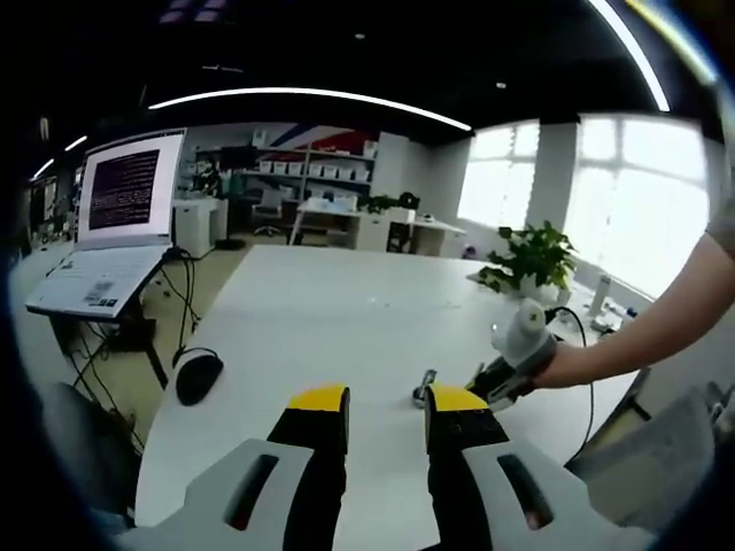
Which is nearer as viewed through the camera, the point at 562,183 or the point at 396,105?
the point at 562,183

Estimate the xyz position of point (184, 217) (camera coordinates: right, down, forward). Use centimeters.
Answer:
(-270.5, -85.2, 239.3)

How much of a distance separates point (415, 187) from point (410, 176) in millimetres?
310

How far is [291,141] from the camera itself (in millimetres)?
4747

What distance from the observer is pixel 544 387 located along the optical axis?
241mm

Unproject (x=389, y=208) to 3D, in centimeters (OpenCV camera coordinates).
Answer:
(9.2, -101.6, 333.6)

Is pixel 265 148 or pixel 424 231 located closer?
pixel 424 231

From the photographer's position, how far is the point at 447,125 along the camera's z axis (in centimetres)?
459.9

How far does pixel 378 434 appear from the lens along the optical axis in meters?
0.294

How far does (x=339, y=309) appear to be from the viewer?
2.064ft

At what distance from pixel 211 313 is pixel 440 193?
539.7 cm

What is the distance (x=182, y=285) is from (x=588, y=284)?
443.0 centimetres

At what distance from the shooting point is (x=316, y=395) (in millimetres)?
91

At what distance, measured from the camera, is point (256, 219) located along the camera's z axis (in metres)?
4.458

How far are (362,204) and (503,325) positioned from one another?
3.480 m

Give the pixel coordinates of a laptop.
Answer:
(109, 224)

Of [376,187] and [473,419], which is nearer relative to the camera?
[473,419]

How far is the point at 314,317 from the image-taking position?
1.857ft
